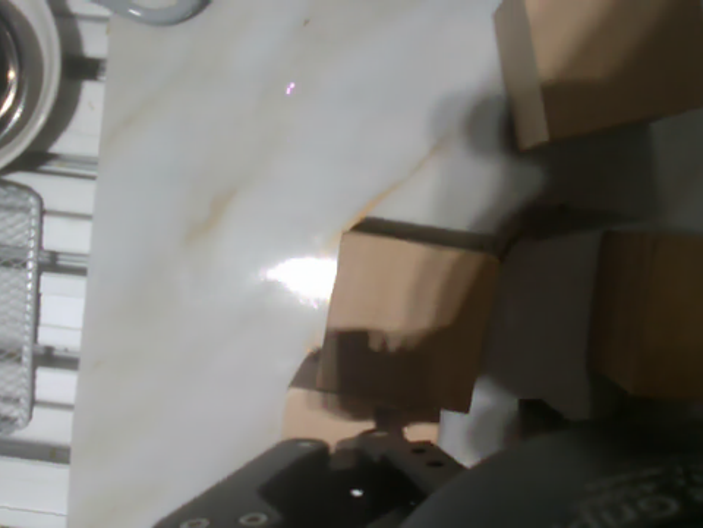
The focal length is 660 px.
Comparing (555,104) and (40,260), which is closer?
(555,104)

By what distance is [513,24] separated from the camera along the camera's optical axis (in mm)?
256

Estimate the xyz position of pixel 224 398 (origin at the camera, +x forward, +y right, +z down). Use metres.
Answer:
(0.309, -0.059, 0.063)

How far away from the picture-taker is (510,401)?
11.86 inches

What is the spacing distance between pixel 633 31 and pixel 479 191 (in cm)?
9.1

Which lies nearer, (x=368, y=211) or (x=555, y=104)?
(x=555, y=104)

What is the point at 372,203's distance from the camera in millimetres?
299

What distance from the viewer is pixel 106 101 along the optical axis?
0.30 meters

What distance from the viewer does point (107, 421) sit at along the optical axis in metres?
0.31

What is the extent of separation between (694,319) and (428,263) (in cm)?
9.6

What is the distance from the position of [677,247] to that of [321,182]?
147mm

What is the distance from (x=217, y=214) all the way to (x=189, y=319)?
0.05 meters

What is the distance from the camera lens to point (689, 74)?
231mm

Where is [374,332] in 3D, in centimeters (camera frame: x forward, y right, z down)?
(24.4, 0.8, 2.5)

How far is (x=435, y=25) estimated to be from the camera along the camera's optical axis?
0.29 meters

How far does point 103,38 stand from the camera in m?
0.30

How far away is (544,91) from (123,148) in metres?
0.19

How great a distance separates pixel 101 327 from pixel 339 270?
0.13 metres

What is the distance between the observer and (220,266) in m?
0.30

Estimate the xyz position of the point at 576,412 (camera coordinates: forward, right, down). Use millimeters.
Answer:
(300, 101, 67)
